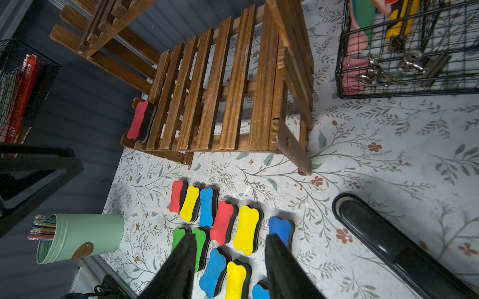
the red eraser near (220, 234) side-to-side offset relative to the gripper: 2.3 centimeters to the left
end effector aim correction toward the blue eraser near (210, 283): 3.9 centimeters to the left; 25.0 centimeters down
fingertip advance needed to reach the red eraser near (220, 234): 15.1 centimeters
